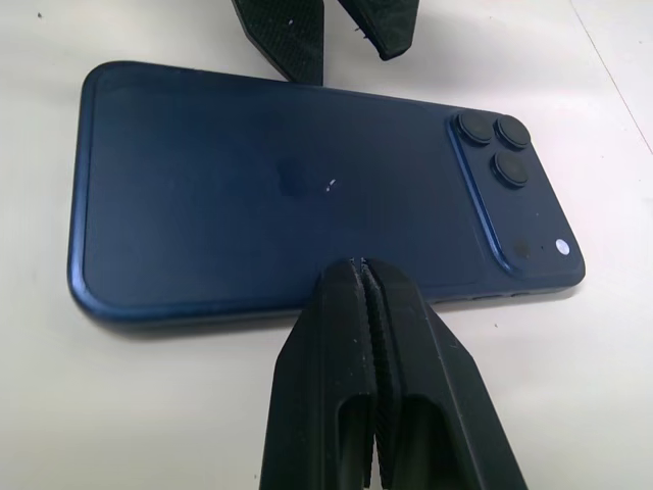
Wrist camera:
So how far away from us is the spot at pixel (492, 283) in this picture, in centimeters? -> 11.9 cm.
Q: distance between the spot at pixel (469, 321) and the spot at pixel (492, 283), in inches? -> 0.6 in.
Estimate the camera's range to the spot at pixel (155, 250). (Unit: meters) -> 0.088 m.
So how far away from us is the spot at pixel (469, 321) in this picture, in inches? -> 4.9 in.
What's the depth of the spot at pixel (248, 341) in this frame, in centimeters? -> 9.4 cm.
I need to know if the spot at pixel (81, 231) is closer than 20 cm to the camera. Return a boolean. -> True
